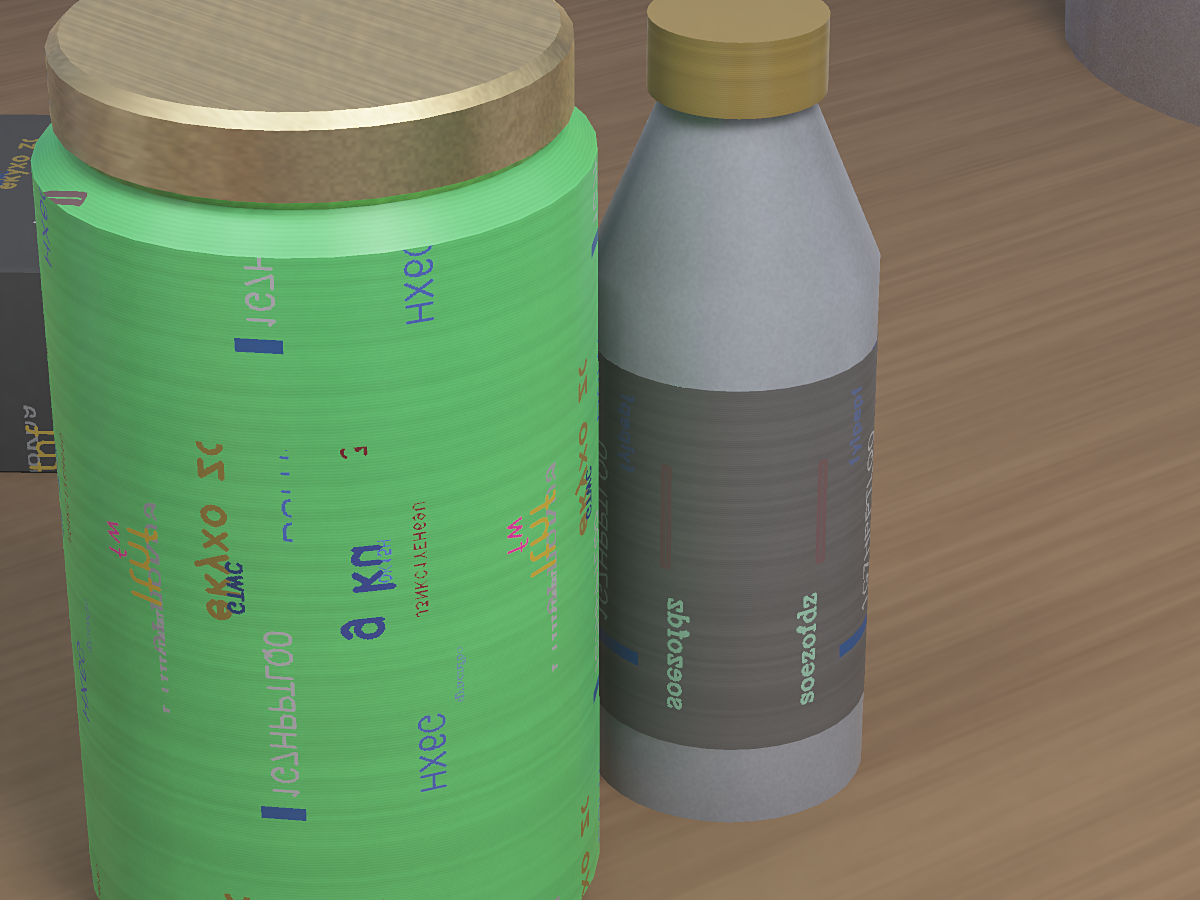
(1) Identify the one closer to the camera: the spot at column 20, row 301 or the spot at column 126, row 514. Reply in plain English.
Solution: The nearer one is the spot at column 126, row 514.
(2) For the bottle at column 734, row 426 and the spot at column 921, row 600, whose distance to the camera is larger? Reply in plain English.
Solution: The spot at column 921, row 600 is further away.
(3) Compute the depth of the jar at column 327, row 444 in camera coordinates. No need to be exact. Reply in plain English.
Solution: I'd say 486 mm.
